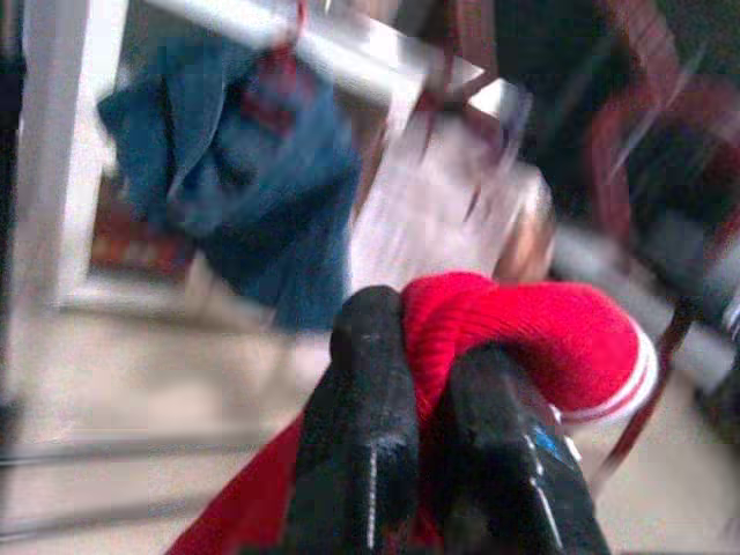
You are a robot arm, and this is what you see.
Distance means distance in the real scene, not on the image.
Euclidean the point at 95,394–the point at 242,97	68.5 centimetres
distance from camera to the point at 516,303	6.9 centimetres
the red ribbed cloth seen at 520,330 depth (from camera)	6.8 centimetres
